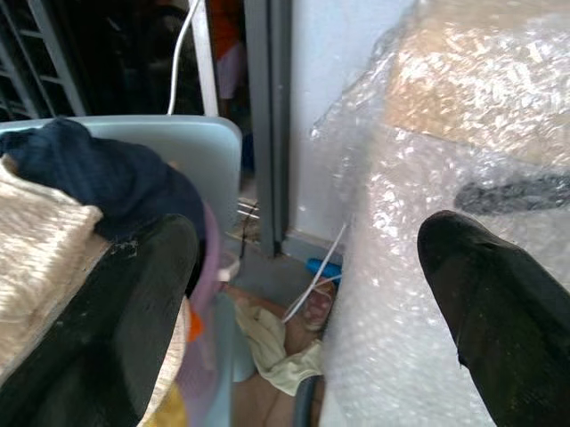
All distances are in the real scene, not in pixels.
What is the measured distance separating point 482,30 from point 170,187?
272mm

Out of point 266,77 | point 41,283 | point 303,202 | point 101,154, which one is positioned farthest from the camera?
point 303,202

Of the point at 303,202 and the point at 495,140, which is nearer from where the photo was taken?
the point at 495,140

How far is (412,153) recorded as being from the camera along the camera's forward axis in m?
0.17

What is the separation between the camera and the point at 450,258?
87mm

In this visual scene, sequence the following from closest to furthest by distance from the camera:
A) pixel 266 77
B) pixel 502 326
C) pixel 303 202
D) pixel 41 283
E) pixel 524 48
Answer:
1. pixel 502 326
2. pixel 524 48
3. pixel 41 283
4. pixel 266 77
5. pixel 303 202

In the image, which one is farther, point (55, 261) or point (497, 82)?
point (55, 261)

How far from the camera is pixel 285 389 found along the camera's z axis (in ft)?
2.72

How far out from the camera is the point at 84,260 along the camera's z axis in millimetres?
259

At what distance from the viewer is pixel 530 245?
0.545 feet

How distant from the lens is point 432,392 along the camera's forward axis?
0.23 metres

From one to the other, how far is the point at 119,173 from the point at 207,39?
26.71 inches

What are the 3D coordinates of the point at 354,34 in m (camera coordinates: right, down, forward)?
(0.120, -0.317, 0.632)

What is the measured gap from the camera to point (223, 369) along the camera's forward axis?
0.52m

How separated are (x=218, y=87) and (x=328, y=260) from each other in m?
0.53

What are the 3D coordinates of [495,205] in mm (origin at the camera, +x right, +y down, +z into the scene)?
(96, -4, 164)

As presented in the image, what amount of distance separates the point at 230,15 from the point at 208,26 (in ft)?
0.19

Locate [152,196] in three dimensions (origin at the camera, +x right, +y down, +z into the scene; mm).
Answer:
(-119, -15, 317)

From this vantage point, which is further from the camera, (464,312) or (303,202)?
(303,202)

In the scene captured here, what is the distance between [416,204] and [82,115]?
112.7 cm

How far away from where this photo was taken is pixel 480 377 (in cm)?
7.3

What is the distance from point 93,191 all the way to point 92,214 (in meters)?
0.02

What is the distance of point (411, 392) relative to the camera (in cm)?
23.6
